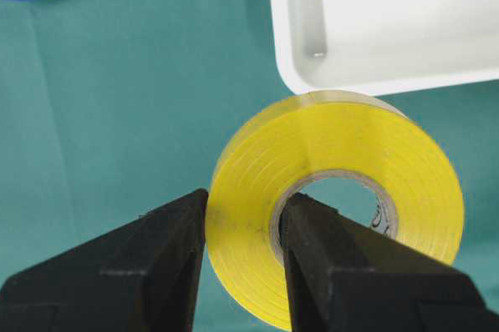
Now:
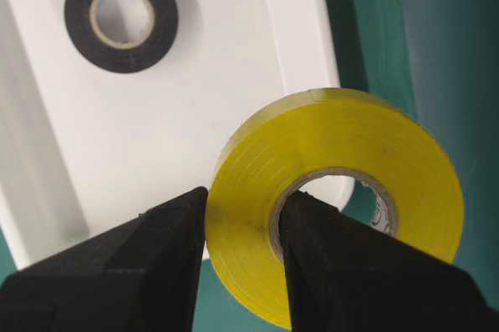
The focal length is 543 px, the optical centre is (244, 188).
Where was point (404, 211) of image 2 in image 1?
moved
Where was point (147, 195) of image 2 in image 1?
[388, 15]
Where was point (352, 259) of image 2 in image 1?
on the gripper
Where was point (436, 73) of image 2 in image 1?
out of view
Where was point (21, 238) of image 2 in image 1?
[288, 23]
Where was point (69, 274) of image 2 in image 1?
on the gripper
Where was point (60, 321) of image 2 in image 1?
on the gripper
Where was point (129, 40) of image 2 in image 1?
out of view
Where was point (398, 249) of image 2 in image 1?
on the gripper
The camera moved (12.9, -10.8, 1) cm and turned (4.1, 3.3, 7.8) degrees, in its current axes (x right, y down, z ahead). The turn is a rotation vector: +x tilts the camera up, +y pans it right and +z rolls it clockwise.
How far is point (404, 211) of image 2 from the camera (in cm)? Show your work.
In image 1: it moved, so can't triangulate
Depth by eye: about 14.5 cm
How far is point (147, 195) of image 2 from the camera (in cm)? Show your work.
In image 1: (388, 15)
Lens distortion: small
Corrected for the turn = (388, 15) rotated by (-4.1, -3.3, -7.8) degrees = (331, 44)
Parallax in x = 331 - 147 = 184 px
Pixels from centre = 331 - 244 = 87 px
Depth = (focal length * move right - pixels from centre * move ahead) / parallax = (543 * 12.9 - 87 * 1) / 184 = (7004.7 - 87) / 184 = 6917.7 / 184 = 37.6 cm
